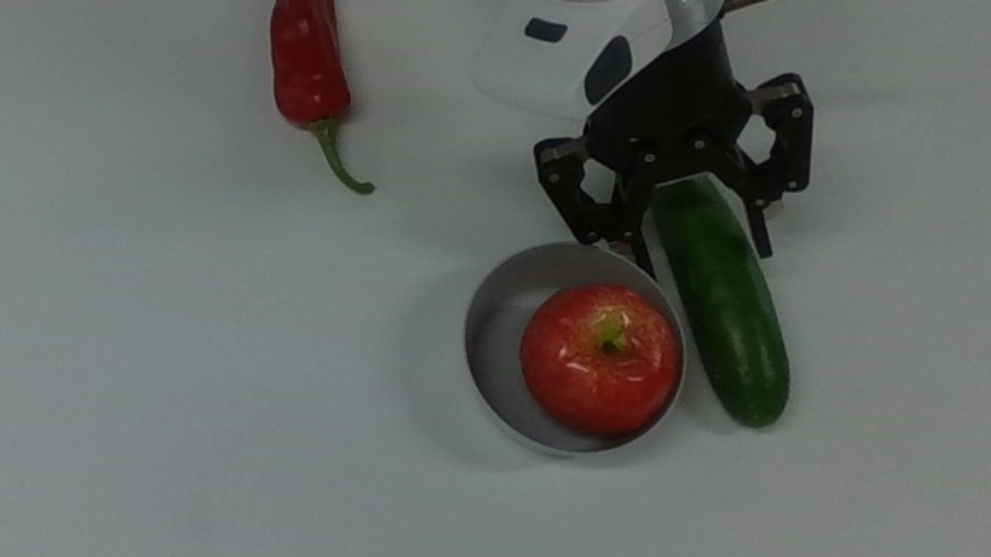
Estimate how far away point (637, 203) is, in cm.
81.4
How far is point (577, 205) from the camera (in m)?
0.822
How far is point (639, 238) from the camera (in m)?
0.839
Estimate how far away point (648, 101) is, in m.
0.747
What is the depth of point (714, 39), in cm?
74.2
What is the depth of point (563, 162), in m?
0.813
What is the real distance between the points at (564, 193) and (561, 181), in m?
0.008
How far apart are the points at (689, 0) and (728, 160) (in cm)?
12.0
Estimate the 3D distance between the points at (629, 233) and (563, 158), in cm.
6.0
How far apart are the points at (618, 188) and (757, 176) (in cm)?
7.2
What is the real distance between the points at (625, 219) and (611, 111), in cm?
8.9
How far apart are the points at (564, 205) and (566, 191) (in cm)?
1.0
